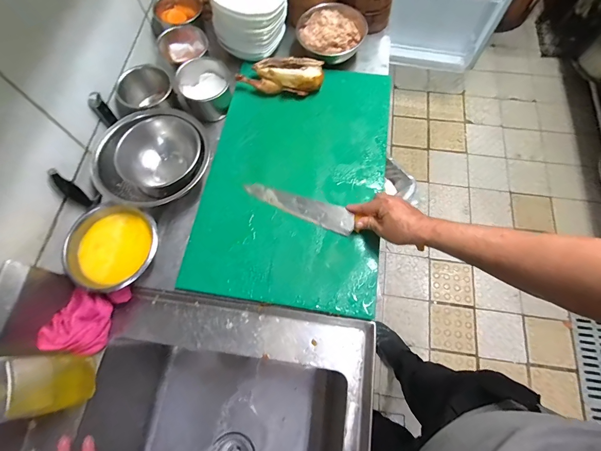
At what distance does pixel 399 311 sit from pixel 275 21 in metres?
1.223

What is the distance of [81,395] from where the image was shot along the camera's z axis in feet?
1.792

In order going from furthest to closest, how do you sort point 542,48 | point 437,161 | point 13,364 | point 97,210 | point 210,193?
1. point 542,48
2. point 437,161
3. point 210,193
4. point 97,210
5. point 13,364

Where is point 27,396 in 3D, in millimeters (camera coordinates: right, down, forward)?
(-392, 245, 448)

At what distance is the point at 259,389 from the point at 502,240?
70.1cm

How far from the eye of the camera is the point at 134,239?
0.604 meters

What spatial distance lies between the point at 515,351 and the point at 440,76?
1.538m

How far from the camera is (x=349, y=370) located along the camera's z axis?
57.9cm

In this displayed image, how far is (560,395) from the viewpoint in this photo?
128.7 centimetres

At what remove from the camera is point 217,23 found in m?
0.747

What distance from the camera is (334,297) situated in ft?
1.933

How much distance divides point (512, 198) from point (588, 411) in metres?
0.957

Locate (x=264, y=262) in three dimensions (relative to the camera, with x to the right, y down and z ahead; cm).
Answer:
(-7.2, 7.3, 61.7)

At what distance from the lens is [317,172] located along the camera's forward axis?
690mm

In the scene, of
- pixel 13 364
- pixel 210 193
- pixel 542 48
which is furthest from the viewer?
pixel 542 48

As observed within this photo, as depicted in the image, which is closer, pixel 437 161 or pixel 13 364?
pixel 13 364

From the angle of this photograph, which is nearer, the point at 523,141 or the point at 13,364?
the point at 13,364

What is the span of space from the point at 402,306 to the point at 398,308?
0.022m

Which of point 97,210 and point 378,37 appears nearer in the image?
point 97,210

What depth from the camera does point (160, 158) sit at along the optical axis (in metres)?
0.707

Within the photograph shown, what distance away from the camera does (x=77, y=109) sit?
2.146 feet

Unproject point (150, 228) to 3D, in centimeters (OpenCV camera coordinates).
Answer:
(-29.1, 0.5, 60.8)

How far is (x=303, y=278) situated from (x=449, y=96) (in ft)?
5.815
